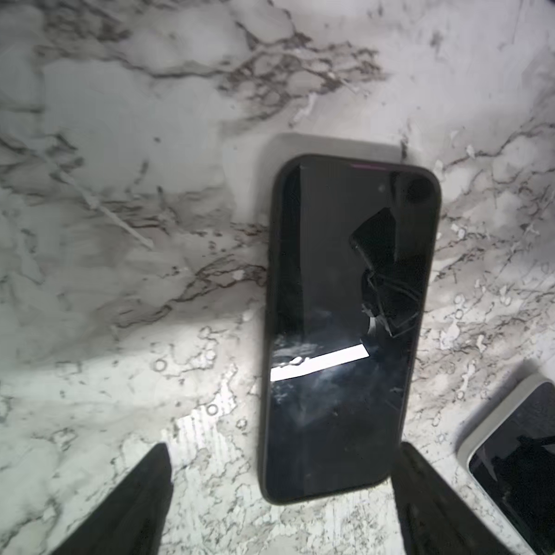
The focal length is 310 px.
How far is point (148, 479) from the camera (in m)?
0.089
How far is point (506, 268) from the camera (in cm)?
16.8
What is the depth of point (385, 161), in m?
0.136
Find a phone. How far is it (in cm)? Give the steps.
Position in the image: (354, 211)
Endpoints: (320, 495), (361, 161)
Size in pixels = sqrt((361 - 320)^2 + (495 - 161)^2) = 337 px
Physical size: about 14.9 cm
Depth = focal length * physical size / size in pixels = 310 * 14.9 / 337 = 13.7 cm
